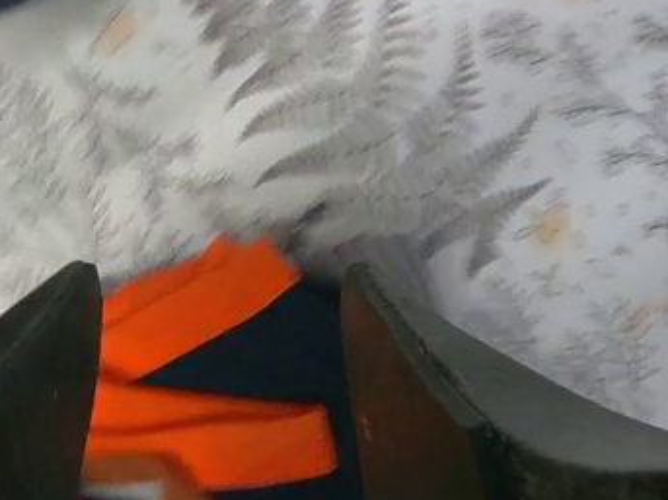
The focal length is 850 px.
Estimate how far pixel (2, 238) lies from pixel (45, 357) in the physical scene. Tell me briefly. Just about 21.3 centimeters.
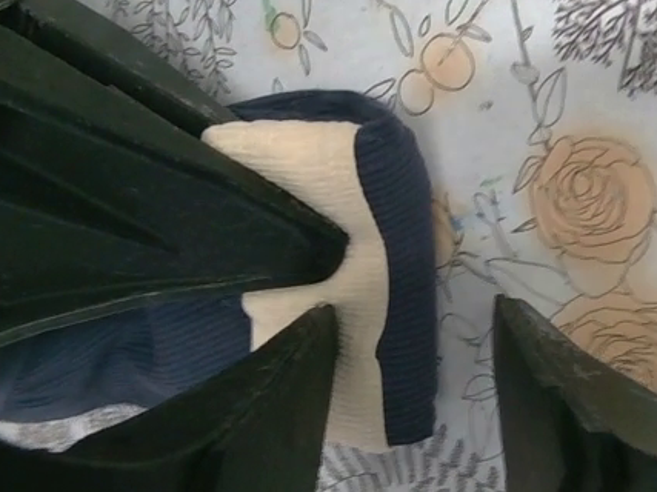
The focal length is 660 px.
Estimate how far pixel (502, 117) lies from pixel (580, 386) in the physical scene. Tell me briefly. Just about 7.0 centimeters.
